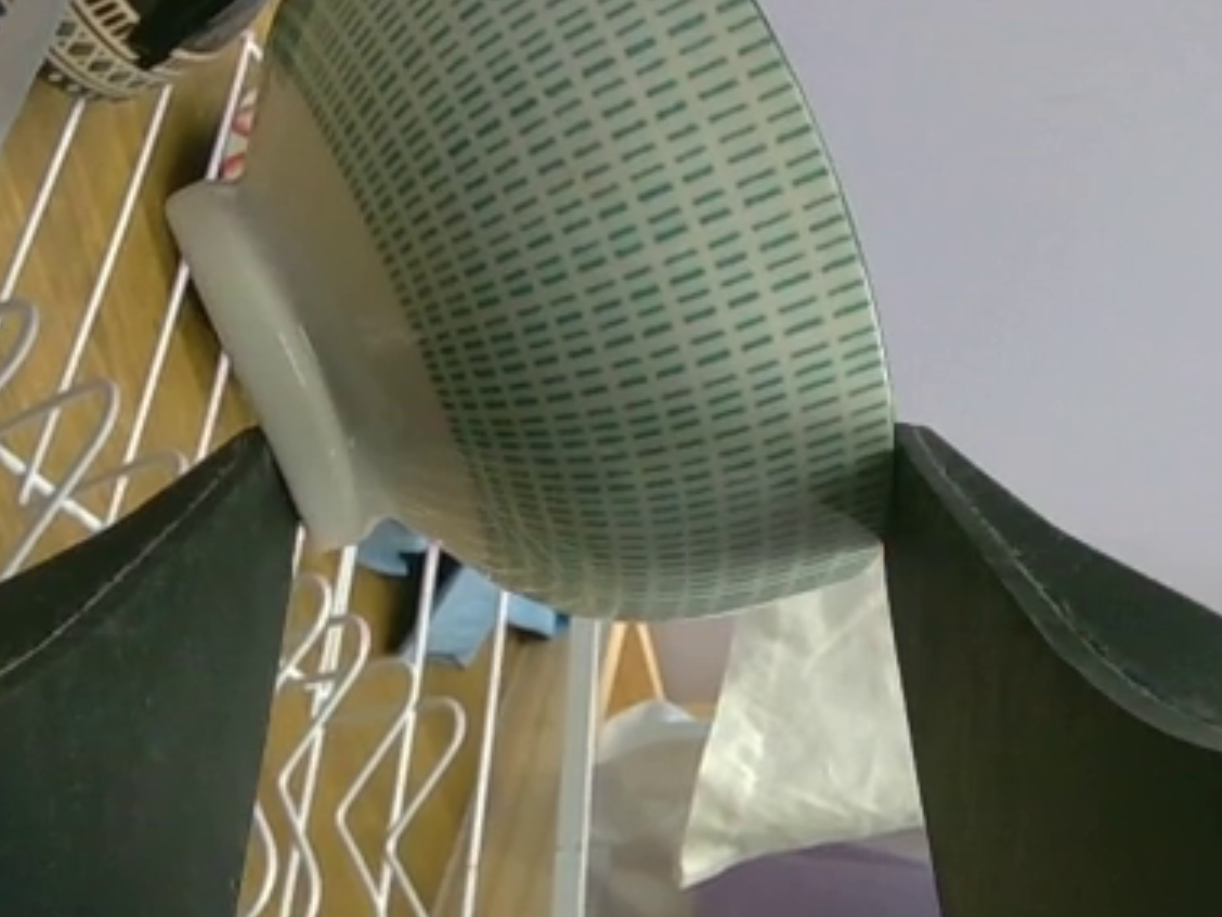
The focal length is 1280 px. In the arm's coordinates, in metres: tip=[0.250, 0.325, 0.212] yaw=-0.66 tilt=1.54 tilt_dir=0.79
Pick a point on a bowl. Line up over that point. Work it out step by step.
Bowl: pixel (528, 265)
Going straight down, the gripper lands at: (406, 478)
Error right in the picture ≈ -0.031 m (measured in the arm's xy plane; from this camera angle, the point appears right of the landing spot)
Error up in the picture ≈ 0.006 m
Picture right, in the arm's axes = (cos(yaw), sin(yaw)) = (cos(-0.66), sin(-0.66)) = (0.790, -0.613)
Picture up, in the arm's axes = (-sin(yaw), cos(yaw)) = (0.613, 0.790)
Move = error right × picture right + error up × picture up = -0.031 × (0.790, -0.613) + 0.006 × (0.613, 0.790) = (-0.021, 0.024) m
New position = tip + move = (0.250, 0.325) + (-0.021, 0.024) = (0.229, 0.349) m
Distance to move = √((-0.021)² + 0.024²) = 0.032 m
Lined up before the move (within 0.02 m)? 0.032 ≥ 0.02, so no
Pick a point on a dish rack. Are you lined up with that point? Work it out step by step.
Dish rack: pixel (17, 401)
Going straight down, the gripper lands at: (406, 478)
Error right in the picture ≈ 0.118 m (measured in the arm's xy plane; from this camera angle, the point appears left of the landing spot)
Error up in the picture ≈ 0.096 m
Picture right, in the arm's axes = (cos(yaw), sin(yaw)) = (cos(-0.66), sin(-0.66)) = (0.790, -0.613)
Picture up, in the arm's axes = (-sin(yaw), cos(yaw)) = (0.613, 0.790)
Move = error right × picture right + error up × picture up = 0.118 × (0.790, -0.613) + 0.096 × (0.613, 0.790) = (0.152, 0.004) m
New position = tip + move = (0.250, 0.325) + (0.152, 0.004) = (0.402, 0.329) m
Distance to move = √(0.152² + 0.004²) = 0.152 m
Lined up (within 0.02 m)? 0.152 ≥ 0.02, so no
